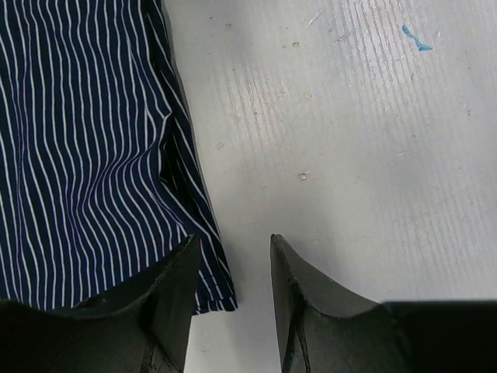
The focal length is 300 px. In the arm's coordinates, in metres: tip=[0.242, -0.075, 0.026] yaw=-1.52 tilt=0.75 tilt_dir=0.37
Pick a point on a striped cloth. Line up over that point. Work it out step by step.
Striped cloth: pixel (78, 140)
Going straight down, the gripper lands at: (247, 229)
Error right in the image ≈ -0.102 m
Error up in the image ≈ 0.048 m
Image right, in the arm's axes = (cos(yaw), sin(yaw)) = (cos(-1.52), sin(-1.52)) = (0.051, -0.999)
Image up, in the arm's axes = (-sin(yaw), cos(yaw)) = (0.999, 0.051)
Move = error right × image right + error up × image up = -0.102 × (0.051, -0.999) + 0.048 × (0.999, 0.051) = (0.043, 0.104) m
Goal = tip + move = (0.242, -0.075) + (0.043, 0.104) = (0.285, 0.029) m
Length of the move = √(0.043² + 0.104²) = 0.113 m
Lined up before the move (within 0.02 m)? 0.113 ≥ 0.02, so no
